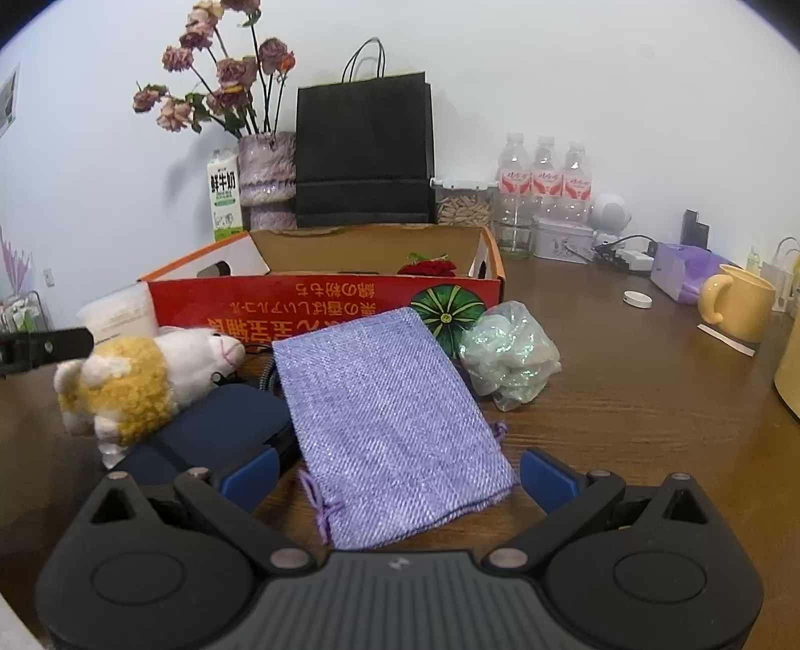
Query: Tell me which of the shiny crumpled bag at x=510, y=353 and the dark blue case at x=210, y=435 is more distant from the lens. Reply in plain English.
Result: Of the shiny crumpled bag at x=510, y=353 and the dark blue case at x=210, y=435, the one with the larger depth is the shiny crumpled bag.
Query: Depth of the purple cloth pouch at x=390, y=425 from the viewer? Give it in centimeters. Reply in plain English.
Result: The purple cloth pouch at x=390, y=425 has a depth from the camera of 18.6 cm.
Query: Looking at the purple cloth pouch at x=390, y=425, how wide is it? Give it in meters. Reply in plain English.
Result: The width of the purple cloth pouch at x=390, y=425 is 0.093 m.
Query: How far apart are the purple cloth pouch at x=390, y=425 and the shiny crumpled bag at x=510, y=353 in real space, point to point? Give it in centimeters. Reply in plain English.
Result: The direct distance between the purple cloth pouch at x=390, y=425 and the shiny crumpled bag at x=510, y=353 works out to 8.1 cm.
